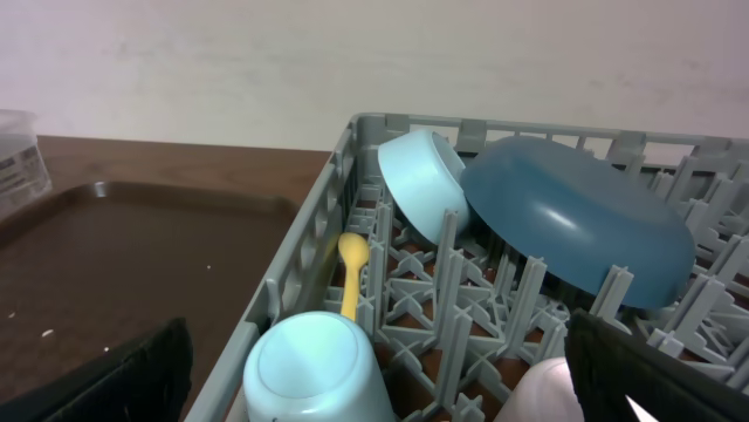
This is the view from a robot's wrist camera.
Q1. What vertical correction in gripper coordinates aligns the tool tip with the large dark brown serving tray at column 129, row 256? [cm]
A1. It's 12.7 cm down.

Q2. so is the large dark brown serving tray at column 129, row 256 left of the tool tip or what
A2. yes

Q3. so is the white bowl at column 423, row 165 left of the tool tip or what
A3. no

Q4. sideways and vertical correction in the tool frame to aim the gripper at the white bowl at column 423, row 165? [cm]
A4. The alignment correction needed for the white bowl at column 423, row 165 in gripper coordinates is 4.3 cm right and 3.1 cm down.

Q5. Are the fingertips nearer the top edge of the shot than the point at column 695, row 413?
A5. Yes.

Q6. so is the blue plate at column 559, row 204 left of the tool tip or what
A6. no

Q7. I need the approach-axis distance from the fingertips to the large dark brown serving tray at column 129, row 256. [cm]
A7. Approximately 24.9 cm.

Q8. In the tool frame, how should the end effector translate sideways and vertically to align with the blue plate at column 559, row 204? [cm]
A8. The gripper should go 13.4 cm right and 3.8 cm down.

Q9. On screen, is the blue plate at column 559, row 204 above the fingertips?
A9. Yes.

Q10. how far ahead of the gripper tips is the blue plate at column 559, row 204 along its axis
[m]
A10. About 0.177 m, forward only.

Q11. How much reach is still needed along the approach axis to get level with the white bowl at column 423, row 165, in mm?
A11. It's 244 mm.

